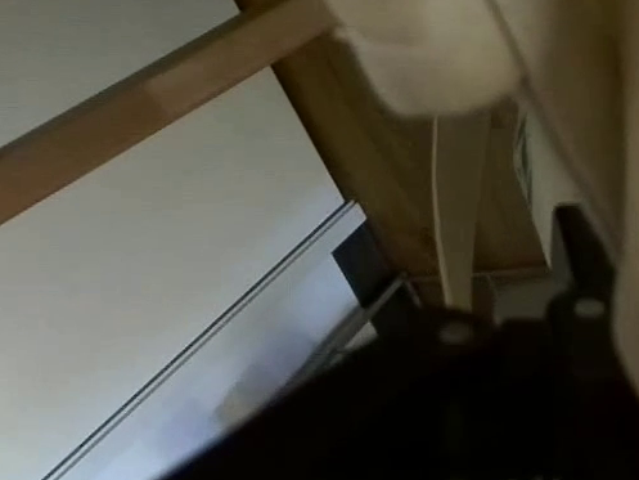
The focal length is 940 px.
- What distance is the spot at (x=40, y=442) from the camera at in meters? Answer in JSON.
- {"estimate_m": 1.31}
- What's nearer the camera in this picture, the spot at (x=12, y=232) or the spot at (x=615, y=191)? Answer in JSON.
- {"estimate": "spot at (x=615, y=191)"}
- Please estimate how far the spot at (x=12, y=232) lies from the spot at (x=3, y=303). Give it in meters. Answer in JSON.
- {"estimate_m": 0.09}
